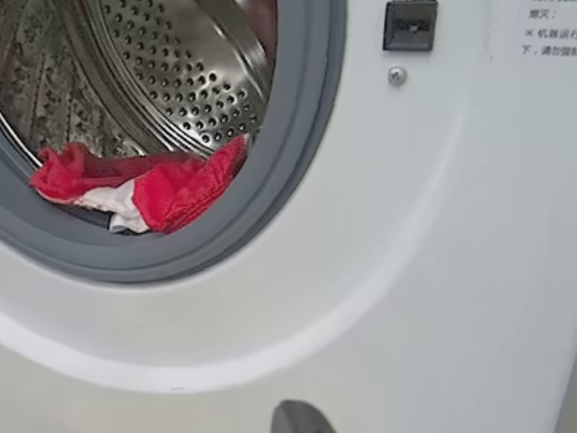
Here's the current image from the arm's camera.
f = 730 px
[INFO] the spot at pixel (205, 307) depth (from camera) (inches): 19.2
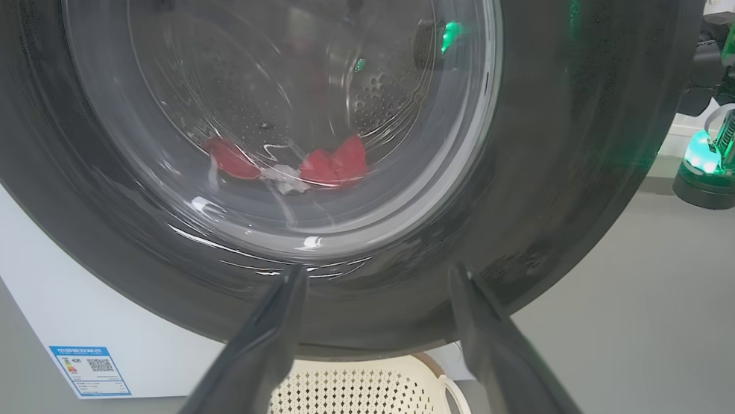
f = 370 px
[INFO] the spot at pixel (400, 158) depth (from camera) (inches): 15.0
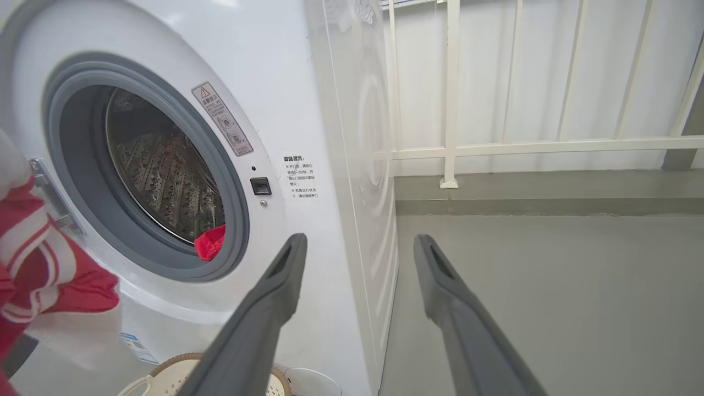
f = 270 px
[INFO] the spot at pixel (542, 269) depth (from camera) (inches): 31.5
